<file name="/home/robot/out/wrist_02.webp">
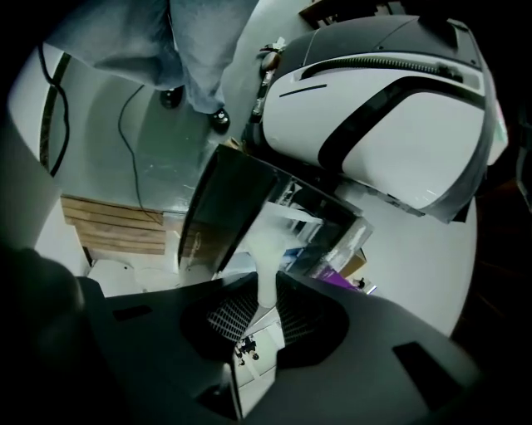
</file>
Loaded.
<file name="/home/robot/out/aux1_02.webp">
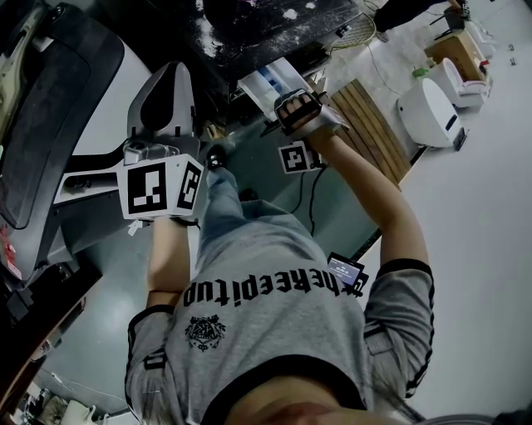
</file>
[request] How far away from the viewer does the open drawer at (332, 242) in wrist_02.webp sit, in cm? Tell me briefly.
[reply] About 17.0 centimetres.
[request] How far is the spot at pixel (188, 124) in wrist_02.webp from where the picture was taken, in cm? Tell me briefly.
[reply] Maybe 58.6 centimetres.
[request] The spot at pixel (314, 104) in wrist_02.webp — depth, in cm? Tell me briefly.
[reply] 32.6 centimetres or so.
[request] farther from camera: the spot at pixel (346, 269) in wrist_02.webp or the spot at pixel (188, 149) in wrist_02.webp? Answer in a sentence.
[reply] I'd go with the spot at pixel (346, 269) in wrist_02.webp.
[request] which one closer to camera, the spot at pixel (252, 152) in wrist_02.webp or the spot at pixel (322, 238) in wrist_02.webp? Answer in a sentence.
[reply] The spot at pixel (322, 238) in wrist_02.webp is the nearer one.
